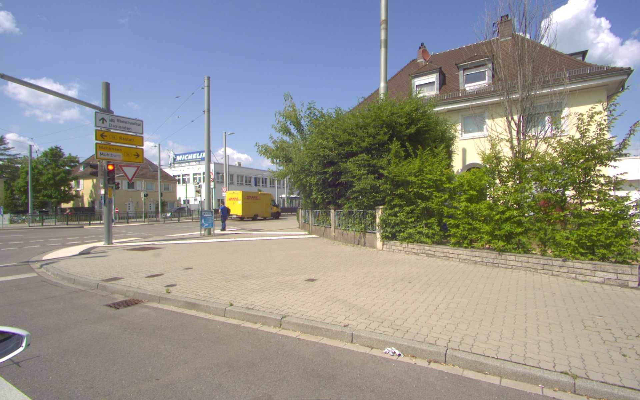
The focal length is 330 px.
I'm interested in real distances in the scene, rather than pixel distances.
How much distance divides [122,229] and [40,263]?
1226 centimetres

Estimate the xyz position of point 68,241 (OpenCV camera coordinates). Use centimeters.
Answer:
(-1097, 149, 1425)

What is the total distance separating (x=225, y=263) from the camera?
8.02m

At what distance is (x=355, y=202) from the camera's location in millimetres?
11537

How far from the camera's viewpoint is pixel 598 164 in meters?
5.69

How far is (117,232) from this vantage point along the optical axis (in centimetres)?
1892

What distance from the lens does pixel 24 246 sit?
12718 millimetres

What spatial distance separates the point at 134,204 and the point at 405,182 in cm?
5114

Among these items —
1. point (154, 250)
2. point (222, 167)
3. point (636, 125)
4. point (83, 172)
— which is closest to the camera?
point (636, 125)

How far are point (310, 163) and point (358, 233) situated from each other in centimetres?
352

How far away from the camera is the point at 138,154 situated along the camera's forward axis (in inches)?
548

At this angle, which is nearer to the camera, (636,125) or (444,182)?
(636,125)

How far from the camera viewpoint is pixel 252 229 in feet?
67.2

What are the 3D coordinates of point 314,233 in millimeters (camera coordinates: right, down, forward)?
(-293, 1237, 15185)

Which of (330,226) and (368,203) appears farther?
(330,226)

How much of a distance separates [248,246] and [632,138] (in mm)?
10056

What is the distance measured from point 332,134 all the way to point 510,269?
6.55 metres

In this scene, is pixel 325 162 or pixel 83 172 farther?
pixel 83 172

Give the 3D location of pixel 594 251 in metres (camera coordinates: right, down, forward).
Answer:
(4.69, 0.74, 5.60)

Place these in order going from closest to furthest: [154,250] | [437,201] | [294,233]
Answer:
1. [437,201]
2. [154,250]
3. [294,233]

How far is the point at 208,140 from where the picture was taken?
54.7ft

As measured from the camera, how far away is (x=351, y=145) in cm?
1057

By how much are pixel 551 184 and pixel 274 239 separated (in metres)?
9.87
